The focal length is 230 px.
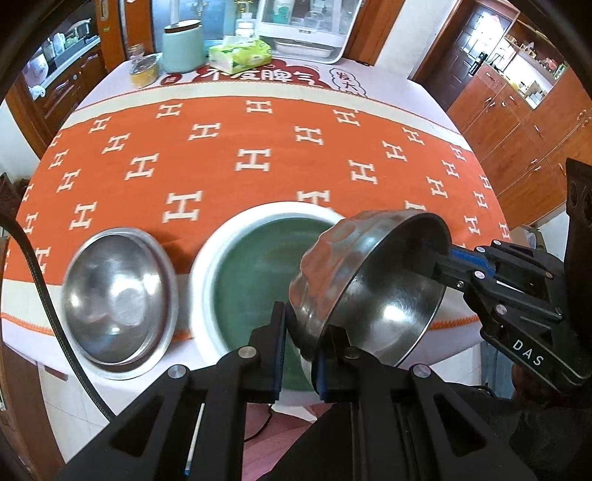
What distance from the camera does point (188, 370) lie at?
64 millimetres

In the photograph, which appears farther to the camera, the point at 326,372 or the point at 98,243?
the point at 98,243

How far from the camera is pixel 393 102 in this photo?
19.59 inches

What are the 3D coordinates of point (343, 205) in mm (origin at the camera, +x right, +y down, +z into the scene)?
(65, -49, 308)

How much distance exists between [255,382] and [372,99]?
1.984ft

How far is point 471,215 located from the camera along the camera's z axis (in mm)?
378

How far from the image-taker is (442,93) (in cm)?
208.5

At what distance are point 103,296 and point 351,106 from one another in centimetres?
54.1

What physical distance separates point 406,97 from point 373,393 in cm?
76.0

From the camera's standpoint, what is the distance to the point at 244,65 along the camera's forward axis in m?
0.41

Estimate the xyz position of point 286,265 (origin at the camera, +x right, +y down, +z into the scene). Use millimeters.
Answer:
(-10, 27, 239)

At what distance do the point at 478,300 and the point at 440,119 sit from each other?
71.3 centimetres

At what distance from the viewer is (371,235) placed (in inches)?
3.45

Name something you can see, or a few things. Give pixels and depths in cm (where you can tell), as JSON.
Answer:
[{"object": "green plate", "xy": [255, 281], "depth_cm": 22.4}, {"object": "black cable", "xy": [47, 307]}, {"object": "tablecloth", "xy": [251, 162], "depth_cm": 30.8}]

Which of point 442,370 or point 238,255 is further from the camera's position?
point 442,370

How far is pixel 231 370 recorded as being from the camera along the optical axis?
0.214 ft

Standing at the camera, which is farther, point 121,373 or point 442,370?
point 442,370

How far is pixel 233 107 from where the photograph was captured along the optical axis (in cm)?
35.8
